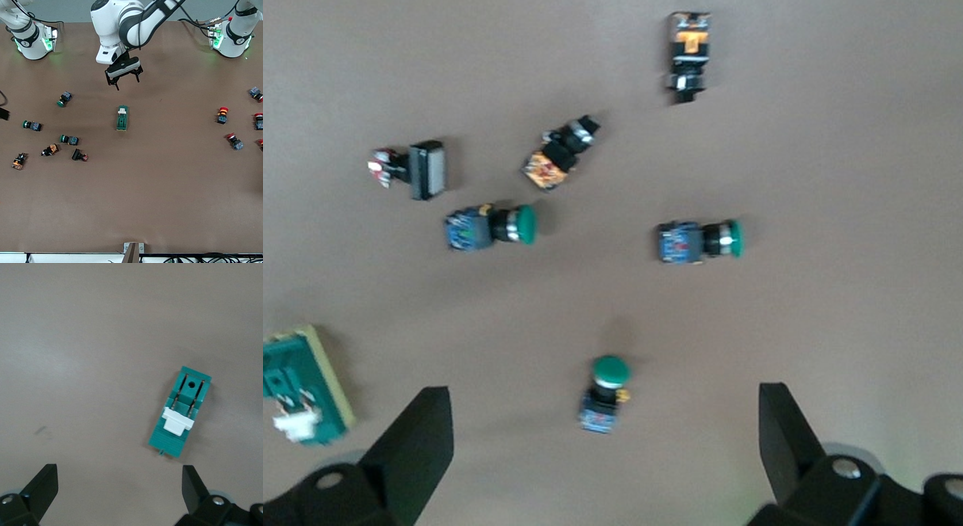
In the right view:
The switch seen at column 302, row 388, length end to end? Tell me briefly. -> I make the switch seen at column 302, row 388 about 12.2 centimetres.
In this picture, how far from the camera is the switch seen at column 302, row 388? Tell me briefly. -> Roughly 50.2 centimetres from the viewpoint.
